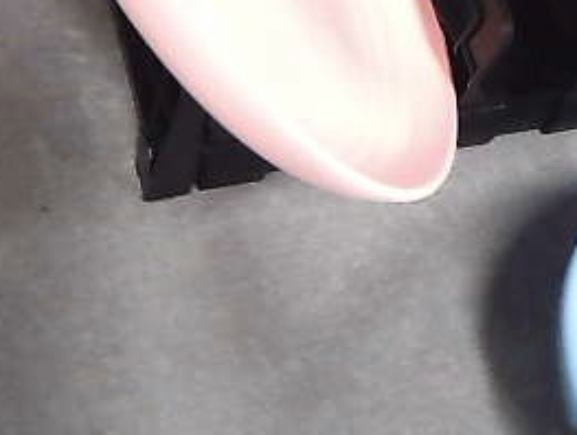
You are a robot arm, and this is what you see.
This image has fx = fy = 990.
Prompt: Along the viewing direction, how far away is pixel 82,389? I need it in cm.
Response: 31.3 cm

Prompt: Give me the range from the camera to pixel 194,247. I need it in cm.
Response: 33.9 cm

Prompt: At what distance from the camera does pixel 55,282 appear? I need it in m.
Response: 0.323 m

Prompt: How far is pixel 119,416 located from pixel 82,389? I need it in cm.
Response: 1.4 cm

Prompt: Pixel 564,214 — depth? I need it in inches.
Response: 15.1 in

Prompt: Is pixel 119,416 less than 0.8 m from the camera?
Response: yes

